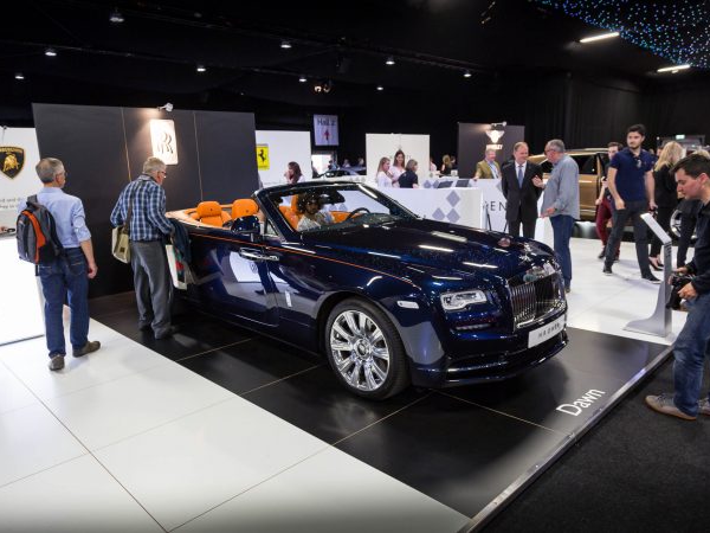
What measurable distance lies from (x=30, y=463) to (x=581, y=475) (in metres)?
2.89

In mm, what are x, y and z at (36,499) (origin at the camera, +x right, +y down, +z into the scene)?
(-1551, 1131, 2478)

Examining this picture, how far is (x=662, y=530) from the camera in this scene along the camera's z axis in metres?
2.07

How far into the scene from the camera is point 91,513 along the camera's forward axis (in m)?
2.35

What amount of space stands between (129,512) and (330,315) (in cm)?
157

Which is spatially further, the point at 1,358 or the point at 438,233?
the point at 1,358

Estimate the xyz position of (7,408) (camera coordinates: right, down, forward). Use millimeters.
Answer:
(-2380, 969, 3493)

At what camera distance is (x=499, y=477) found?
244cm

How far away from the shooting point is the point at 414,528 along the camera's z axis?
214 centimetres

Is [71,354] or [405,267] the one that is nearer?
[405,267]

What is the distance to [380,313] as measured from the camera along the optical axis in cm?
303

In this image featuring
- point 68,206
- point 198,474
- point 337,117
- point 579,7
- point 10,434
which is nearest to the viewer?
point 198,474

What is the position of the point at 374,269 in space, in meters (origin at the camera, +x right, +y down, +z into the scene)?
(0.12, 0.02, 3.04)

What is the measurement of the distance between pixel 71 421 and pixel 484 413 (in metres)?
2.60

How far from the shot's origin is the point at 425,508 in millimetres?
2259

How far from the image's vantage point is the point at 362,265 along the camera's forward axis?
312 centimetres

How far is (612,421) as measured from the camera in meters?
2.95

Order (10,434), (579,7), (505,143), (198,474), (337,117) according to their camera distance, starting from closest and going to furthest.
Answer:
1. (198,474)
2. (10,434)
3. (579,7)
4. (505,143)
5. (337,117)

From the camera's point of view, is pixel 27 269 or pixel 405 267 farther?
pixel 27 269

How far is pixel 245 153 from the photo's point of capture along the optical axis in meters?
7.91

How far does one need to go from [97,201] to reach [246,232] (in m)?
3.51

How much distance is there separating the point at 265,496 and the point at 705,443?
7.52 ft

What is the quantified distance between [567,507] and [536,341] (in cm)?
101
